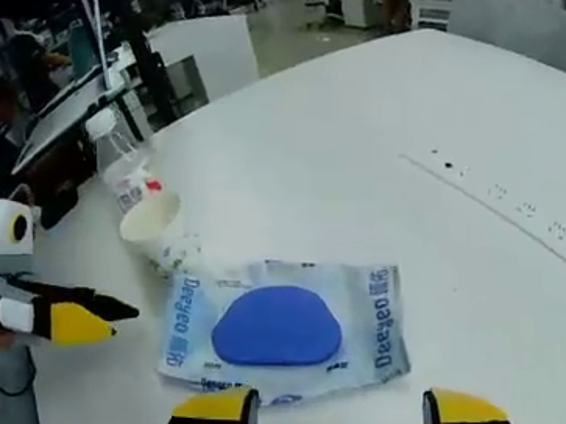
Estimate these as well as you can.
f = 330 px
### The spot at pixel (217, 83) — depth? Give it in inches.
79.3 inches

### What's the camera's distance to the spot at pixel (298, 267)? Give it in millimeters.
301 millimeters

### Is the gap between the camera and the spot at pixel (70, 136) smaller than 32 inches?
Yep

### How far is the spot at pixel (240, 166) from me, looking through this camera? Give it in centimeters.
47.3 centimeters

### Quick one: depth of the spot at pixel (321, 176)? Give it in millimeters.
409 millimeters

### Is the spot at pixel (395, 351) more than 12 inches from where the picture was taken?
Nope

